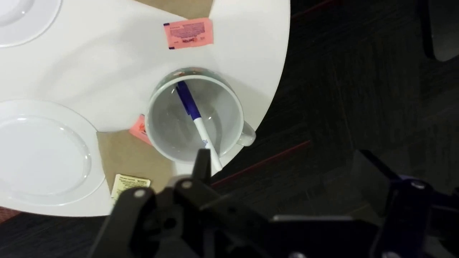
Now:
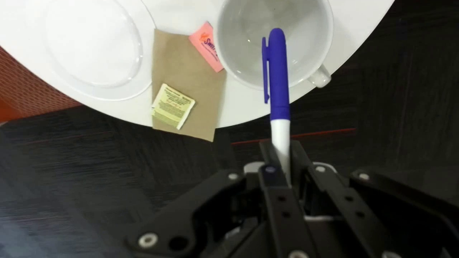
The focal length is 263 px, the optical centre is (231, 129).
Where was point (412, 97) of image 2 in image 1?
[346, 100]
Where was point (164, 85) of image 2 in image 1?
[118, 175]
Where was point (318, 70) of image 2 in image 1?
[242, 132]
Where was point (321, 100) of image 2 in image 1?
[273, 124]
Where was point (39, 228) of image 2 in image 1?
out of view
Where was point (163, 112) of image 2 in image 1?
hidden
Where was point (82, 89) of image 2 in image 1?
[38, 201]
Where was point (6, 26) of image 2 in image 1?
out of view
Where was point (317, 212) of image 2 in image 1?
on the gripper
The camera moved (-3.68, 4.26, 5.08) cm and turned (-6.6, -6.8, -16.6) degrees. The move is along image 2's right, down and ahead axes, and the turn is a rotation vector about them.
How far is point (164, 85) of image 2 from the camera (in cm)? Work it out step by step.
Same point in image 1: (118, 175)
Lens distortion: small
With the camera's turn undone = (118, 175) rotated by (6.6, 6.8, 16.6) degrees = (150, 115)
Disparity in y = 115 − 85 = 30 px
Pixels from centre = 115 − 129 = -14 px
Depth = (focal length × move down − pixels from centre × move ahead) ÷ disparity = (263 × 4.26 − (-14) × 5.08) ÷ 30 = (1120.38 − (-71.12)) ÷ 30 = 1191.5 ÷ 30 = 39.7 cm
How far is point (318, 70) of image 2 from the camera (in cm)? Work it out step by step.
Same point in image 1: (242, 132)
Lens distortion: small
With the camera's turn undone = (242, 132) rotated by (6.6, 6.8, 16.6) degrees = (276, 109)
Disparity in x = 276 − 318 = -42 px
Pixels from centre = 276 − 231 = 45 px
Depth = (focal length × move right − pixels from centre × move ahead) ÷ disparity = (263 × (-3.68) − 45 × 5.08) ÷ (-42) = (-967.84 − 228.6) ÷ (-42) = -1196.44 ÷ (-42) = 28.5 cm
